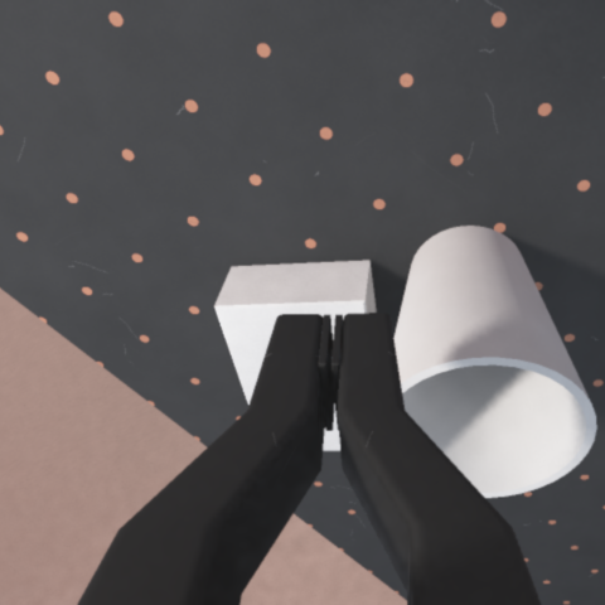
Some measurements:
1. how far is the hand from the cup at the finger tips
11.6 centimeters.
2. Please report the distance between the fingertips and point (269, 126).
11.8 centimeters.
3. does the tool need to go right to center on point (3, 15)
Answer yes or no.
No.
